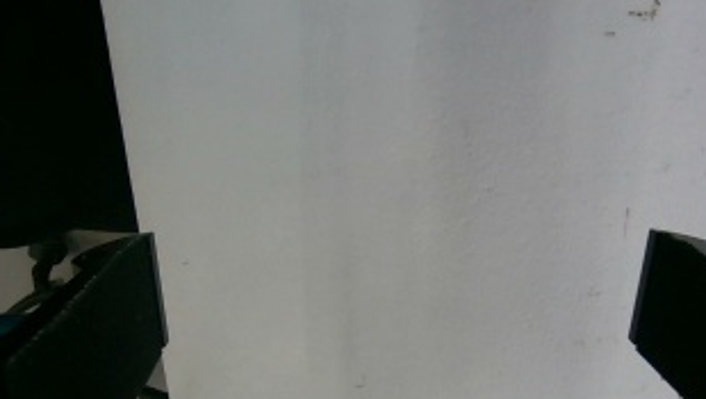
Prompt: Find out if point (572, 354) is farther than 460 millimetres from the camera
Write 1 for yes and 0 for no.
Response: 0

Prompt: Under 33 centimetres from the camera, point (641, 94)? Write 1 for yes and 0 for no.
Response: 1

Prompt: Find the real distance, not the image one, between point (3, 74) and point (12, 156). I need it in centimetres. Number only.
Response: 5.6

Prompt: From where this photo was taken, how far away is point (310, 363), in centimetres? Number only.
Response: 25.4

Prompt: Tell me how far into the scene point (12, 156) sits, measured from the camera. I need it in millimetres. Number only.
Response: 344

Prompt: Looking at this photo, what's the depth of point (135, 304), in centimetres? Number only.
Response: 8.5

